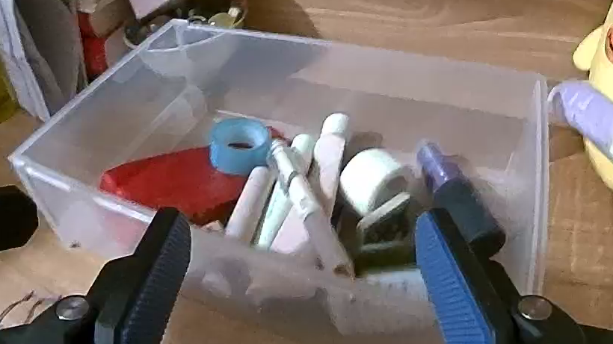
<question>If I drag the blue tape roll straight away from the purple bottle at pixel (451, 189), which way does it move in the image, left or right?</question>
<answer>Left.</answer>
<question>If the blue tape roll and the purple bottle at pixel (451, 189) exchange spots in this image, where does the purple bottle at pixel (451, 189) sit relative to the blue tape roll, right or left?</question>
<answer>Left.</answer>
